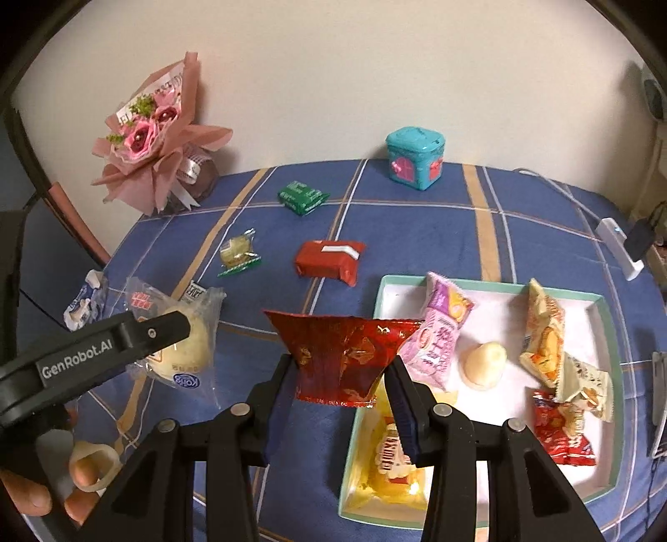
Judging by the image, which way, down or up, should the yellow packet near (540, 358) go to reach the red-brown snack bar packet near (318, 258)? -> up
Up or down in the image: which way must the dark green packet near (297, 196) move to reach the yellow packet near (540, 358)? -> down
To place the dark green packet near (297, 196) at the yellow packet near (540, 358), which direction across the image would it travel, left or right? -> right
